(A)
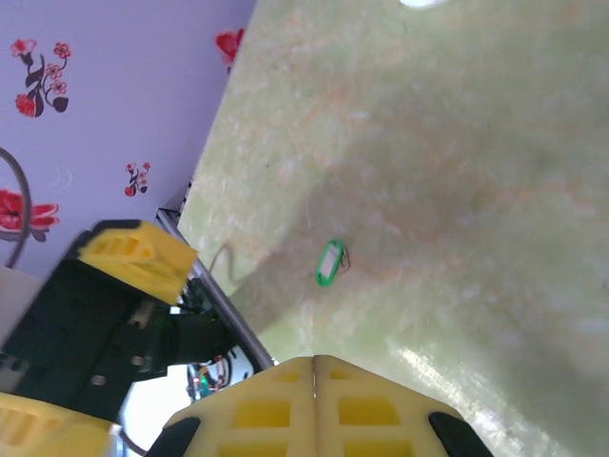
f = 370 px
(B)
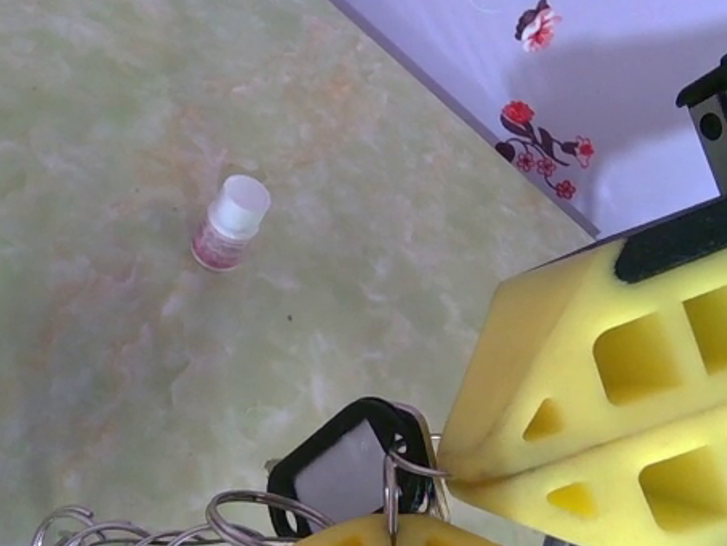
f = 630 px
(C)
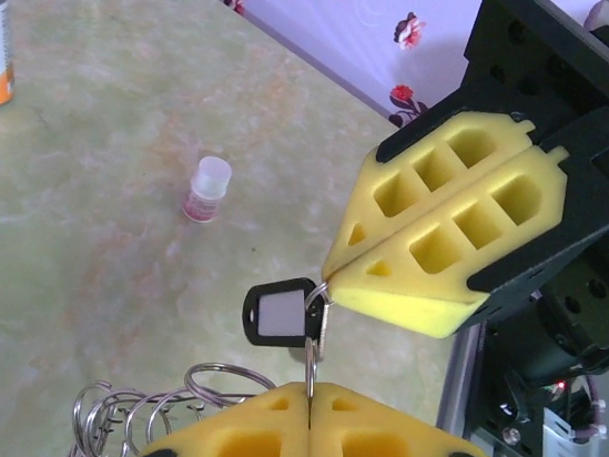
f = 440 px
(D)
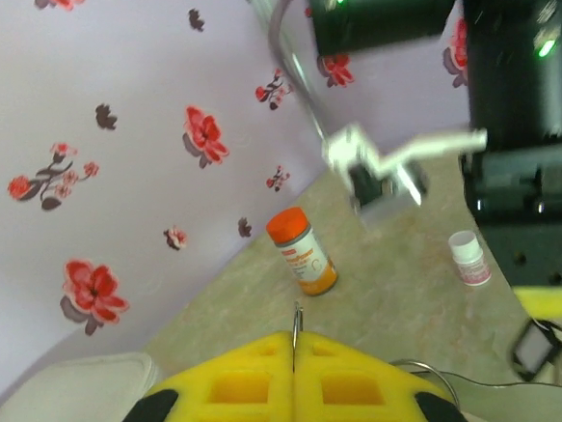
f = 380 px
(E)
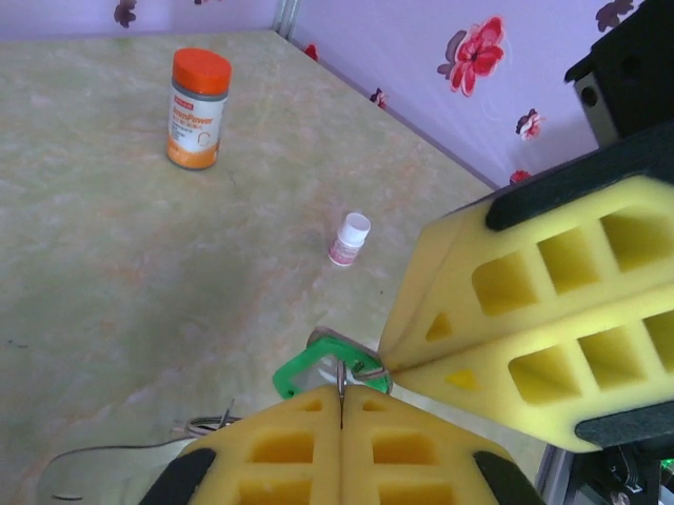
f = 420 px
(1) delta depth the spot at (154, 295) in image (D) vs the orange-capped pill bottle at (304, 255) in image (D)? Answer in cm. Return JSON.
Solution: {"value_cm": 18.6}
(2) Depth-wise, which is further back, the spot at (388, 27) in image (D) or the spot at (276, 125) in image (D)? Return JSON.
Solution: {"value": "spot at (276, 125) in image (D)"}
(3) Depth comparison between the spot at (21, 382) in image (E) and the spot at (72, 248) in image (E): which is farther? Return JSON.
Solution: {"value": "spot at (72, 248) in image (E)"}
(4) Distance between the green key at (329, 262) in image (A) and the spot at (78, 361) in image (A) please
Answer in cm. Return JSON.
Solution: {"value_cm": 22.0}
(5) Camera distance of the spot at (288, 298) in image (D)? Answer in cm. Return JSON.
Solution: {"value_cm": 51.8}
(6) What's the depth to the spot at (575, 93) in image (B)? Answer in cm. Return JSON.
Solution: {"value_cm": 61.9}
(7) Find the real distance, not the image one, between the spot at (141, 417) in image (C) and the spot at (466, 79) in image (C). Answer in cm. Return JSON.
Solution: {"value_cm": 24.2}
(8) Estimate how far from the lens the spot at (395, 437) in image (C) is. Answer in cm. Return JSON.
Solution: {"value_cm": 7.0}
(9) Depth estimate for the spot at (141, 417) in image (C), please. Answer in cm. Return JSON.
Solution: {"value_cm": 24.9}
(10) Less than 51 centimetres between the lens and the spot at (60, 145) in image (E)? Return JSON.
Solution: {"value": true}
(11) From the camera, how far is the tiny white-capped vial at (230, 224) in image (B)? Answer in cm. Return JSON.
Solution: {"value_cm": 33.0}
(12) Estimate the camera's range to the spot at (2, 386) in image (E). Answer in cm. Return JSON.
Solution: {"value_cm": 24.8}
